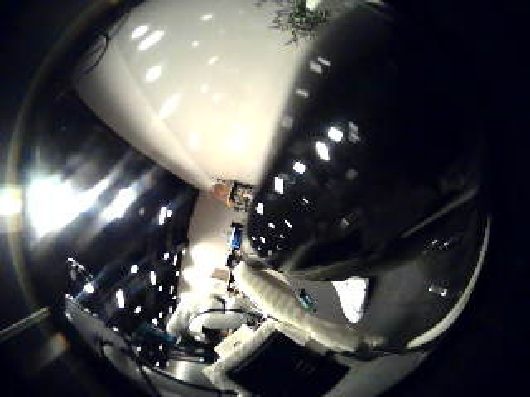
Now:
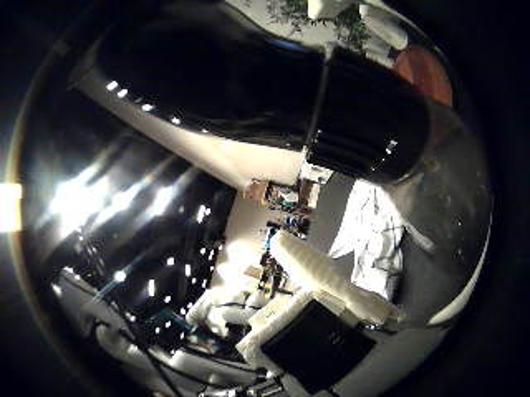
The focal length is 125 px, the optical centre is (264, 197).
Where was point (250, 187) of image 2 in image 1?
[215, 188]
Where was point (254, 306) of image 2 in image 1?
[234, 309]
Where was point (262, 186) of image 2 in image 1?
[227, 186]
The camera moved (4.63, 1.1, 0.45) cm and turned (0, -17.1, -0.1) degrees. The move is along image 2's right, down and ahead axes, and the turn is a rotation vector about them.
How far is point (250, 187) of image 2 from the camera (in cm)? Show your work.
Match in image 1: (215, 188)
Lens distortion: small
Without the rotation = (215, 188) rotated by (0, 17.1, 0.1) degrees = (255, 189)
Shift in x = 255 - 250 = 5 px, too small to triangulate
Depth ≈ 273.6 cm
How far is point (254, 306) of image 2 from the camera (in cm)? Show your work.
Match in image 1: (234, 309)
Lens distortion: too large to triangulate
Depth ≈ 43.4 cm
